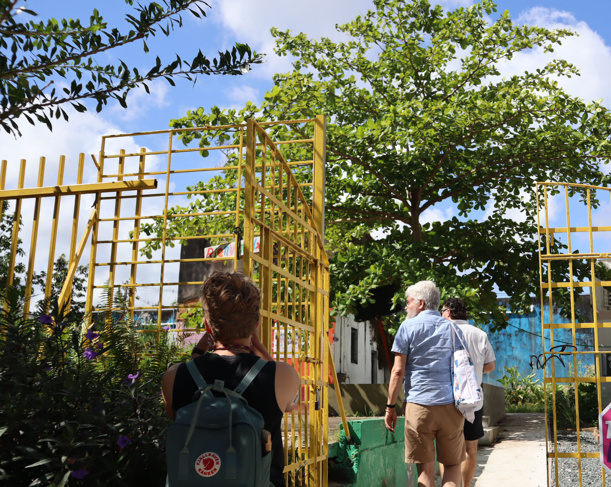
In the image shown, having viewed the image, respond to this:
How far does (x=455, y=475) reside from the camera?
4637mm

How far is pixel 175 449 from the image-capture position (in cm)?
201

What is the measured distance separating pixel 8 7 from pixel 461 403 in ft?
12.6

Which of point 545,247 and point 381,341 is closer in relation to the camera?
point 545,247

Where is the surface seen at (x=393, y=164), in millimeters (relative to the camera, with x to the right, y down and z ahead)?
(1745, -1557, 11883)

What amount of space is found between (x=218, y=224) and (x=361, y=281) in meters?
3.30

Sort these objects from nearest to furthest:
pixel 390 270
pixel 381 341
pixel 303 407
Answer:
pixel 303 407 < pixel 390 270 < pixel 381 341

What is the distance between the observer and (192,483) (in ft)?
6.49

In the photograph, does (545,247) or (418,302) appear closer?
(418,302)

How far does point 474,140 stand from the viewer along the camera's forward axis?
36.1ft

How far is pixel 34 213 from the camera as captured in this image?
521 centimetres

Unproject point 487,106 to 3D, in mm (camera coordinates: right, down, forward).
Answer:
(3242, -2436, 10648)

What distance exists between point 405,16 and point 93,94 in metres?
10.9

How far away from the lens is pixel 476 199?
12898 mm

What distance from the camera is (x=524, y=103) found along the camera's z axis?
35.8 feet

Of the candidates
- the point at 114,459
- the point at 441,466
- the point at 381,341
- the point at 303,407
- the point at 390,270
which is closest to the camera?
the point at 114,459

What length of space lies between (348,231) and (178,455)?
1234 centimetres

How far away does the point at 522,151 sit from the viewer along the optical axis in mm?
11641

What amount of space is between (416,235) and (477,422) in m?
7.22

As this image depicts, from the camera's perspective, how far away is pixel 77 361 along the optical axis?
11.6ft

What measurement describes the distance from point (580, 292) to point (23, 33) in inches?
405

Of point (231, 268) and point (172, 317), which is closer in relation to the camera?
point (231, 268)

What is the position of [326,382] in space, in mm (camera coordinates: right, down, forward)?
(175, 1188, 5105)
